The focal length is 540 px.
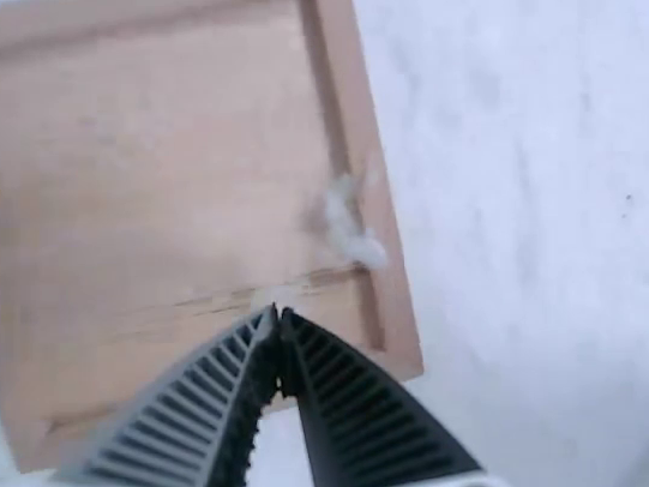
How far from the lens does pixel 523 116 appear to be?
5.94 inches

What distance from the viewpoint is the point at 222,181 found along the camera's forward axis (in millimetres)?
146

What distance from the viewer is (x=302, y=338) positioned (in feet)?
0.41

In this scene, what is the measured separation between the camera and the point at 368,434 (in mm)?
97

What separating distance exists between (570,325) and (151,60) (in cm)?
14.2

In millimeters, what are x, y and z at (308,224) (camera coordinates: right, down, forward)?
(-4, -5, 152)

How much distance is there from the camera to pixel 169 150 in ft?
0.47

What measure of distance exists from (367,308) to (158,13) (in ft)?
0.32

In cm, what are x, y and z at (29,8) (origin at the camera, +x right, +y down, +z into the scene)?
(-7.3, -5.8, 13.0)

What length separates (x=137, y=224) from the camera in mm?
145

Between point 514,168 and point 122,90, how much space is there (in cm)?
10.8

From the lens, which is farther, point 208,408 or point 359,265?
point 359,265

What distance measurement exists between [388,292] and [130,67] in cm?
9.3

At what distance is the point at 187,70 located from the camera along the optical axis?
0.14 meters

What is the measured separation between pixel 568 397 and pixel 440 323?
4.9cm

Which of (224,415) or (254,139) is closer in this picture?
(224,415)

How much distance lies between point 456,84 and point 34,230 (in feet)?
0.39

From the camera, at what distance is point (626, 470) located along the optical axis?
18.6 centimetres

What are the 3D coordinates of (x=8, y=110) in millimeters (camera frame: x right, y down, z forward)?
(-80, -34, 134)

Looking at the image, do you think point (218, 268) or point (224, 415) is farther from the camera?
point (218, 268)

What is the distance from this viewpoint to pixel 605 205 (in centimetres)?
16.1
